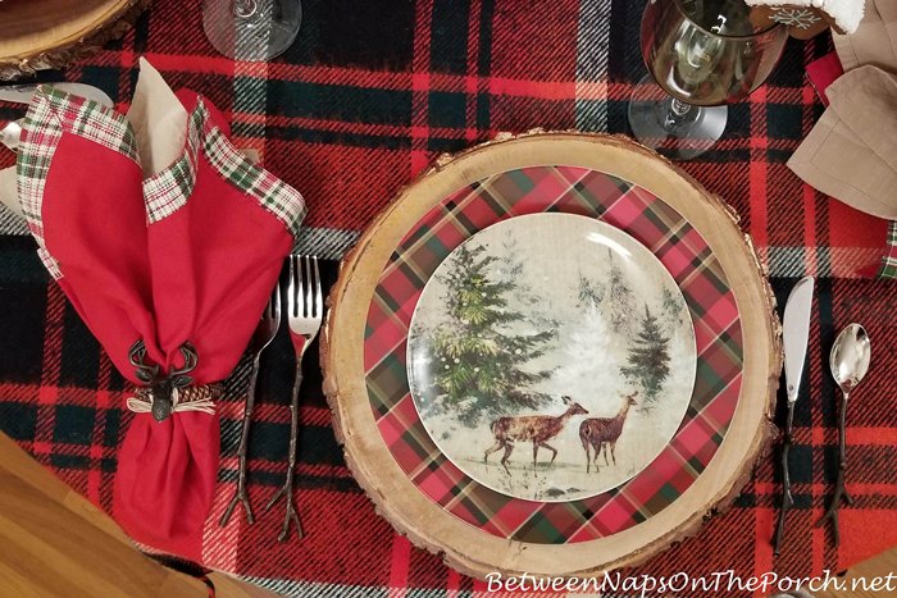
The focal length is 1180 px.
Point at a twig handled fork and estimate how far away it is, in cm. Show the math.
Position in the image: (300, 337)
Opposite edges: (277, 537), (303, 258)
Span in pixels = √((303 - 277)² + (537 - 258)²) = 280 px
Actual span ≈ 21.1 cm
Depth = focal length · actual span / span in pixels = 1180 · 21.1 / 280 = 88.9 cm
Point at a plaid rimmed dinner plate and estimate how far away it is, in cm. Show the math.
Position in the image: (620, 217)
Opposite edges: (379, 275), (728, 427)
Span in pixels = √((728 - 379)² + (427 - 275)²) = 381 px
Actual span ≈ 27.3 cm
Depth = focal length · actual span / span in pixels = 1180 · 27.3 / 381 = 84.6 cm
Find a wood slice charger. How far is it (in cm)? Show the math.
Position in the image: (464, 532)
Opposite edges: (341, 443), (764, 282)
Span in pixels = √((764 - 341)² + (443 - 282)²) = 453 px
Actual span ≈ 32.3 cm
Depth = focal length · actual span / span in pixels = 1180 · 32.3 / 453 = 84.1 cm
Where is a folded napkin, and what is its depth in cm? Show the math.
Position in the image: (159, 273)
Opposite edges: (144, 62), (197, 557)
Span in pixels = √((197 - 144)² + (557 - 62)²) = 498 px
Actual span ≈ 35.7 cm
Depth = focal length · actual span / span in pixels = 1180 · 35.7 / 498 = 84.6 cm
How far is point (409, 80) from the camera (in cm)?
94.0
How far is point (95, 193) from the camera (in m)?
0.831
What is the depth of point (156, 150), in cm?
85.5
